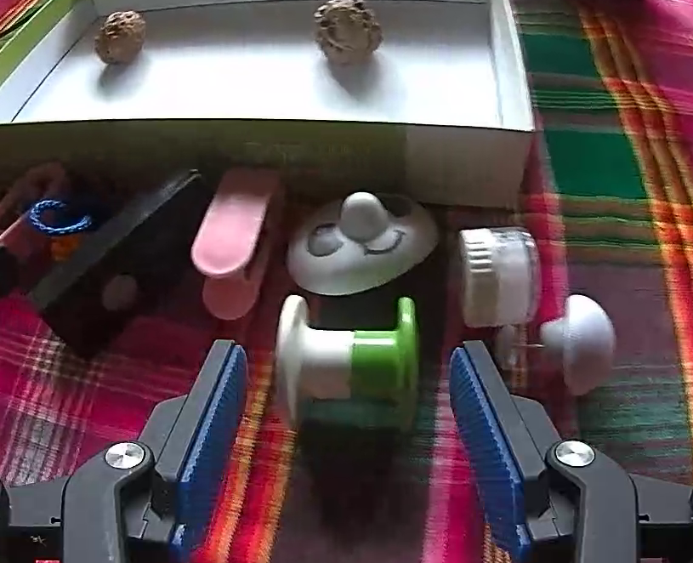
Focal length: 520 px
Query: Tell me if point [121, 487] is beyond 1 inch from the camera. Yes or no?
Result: Yes
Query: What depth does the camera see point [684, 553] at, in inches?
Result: About 2.5 inches.
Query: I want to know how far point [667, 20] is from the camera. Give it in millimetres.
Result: The depth is 237 millimetres.
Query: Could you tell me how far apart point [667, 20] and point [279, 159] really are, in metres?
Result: ~0.250 metres
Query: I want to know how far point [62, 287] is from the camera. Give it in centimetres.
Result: Its depth is about 13.4 centimetres.
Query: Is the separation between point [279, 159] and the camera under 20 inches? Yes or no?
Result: Yes
